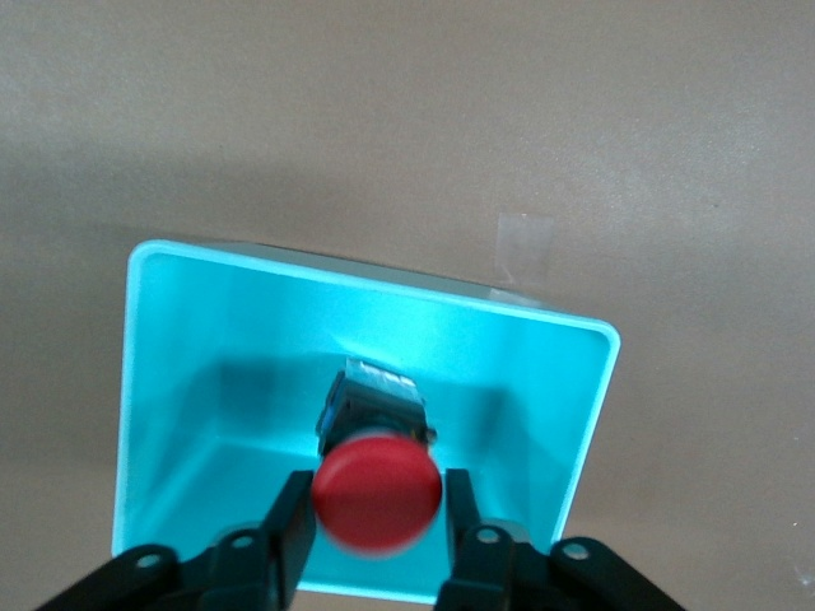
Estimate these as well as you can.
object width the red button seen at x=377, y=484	4 centimetres
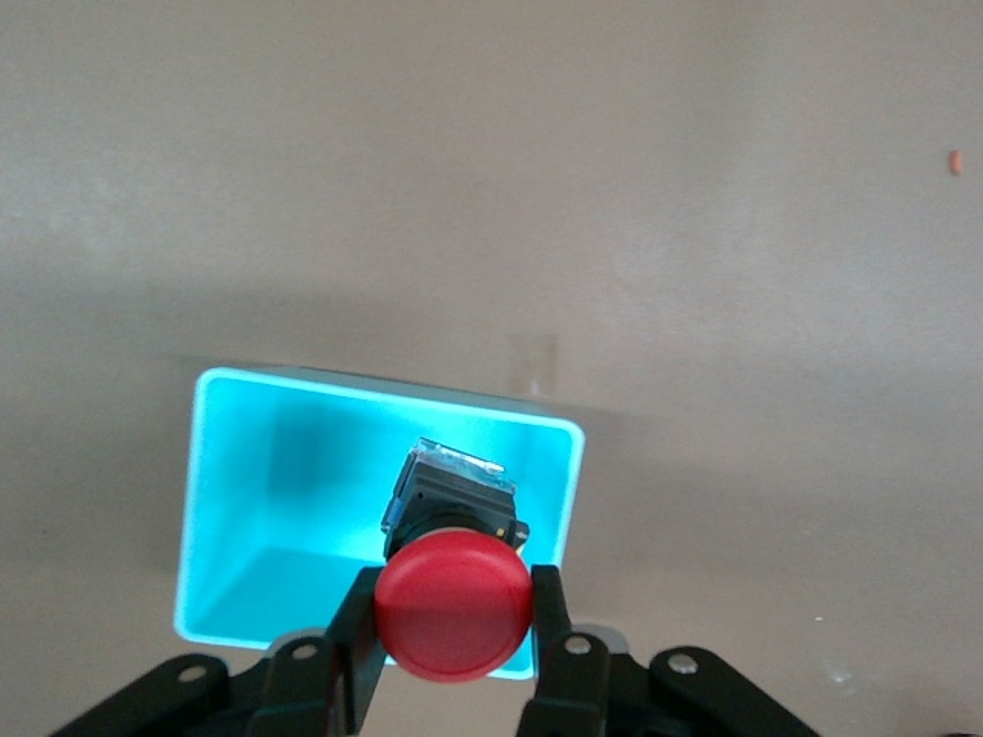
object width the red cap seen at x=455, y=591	4 centimetres
